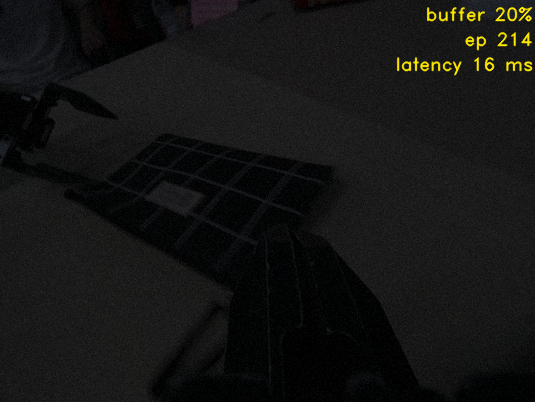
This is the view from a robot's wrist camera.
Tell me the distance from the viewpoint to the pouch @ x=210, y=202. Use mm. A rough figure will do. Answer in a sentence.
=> Its depth is about 274 mm.
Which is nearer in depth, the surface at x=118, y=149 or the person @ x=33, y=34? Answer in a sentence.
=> The surface at x=118, y=149 sits closer.
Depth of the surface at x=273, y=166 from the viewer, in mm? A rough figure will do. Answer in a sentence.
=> I'd say 293 mm.
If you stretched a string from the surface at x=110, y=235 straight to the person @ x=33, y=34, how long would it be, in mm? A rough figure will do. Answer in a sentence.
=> They're about 1151 mm apart.
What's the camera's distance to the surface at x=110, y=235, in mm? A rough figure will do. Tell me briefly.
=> Estimated at 295 mm.
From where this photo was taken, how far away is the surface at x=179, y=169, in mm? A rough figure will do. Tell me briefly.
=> Somewhere near 325 mm.
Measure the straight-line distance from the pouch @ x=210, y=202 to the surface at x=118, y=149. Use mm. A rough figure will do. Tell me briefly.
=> Just about 194 mm.
